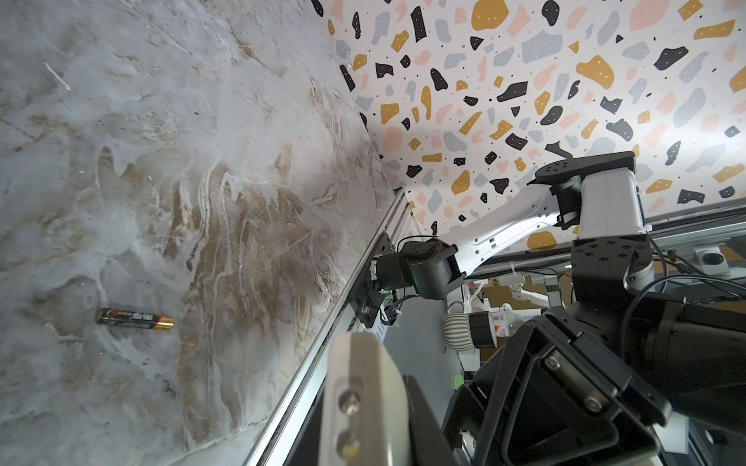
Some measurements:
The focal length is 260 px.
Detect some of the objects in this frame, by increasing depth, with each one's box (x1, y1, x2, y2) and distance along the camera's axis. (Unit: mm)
1. black and copper battery: [96, 308, 174, 331], 179 mm
2. white ribbed hose: [443, 313, 474, 351], 741 mm

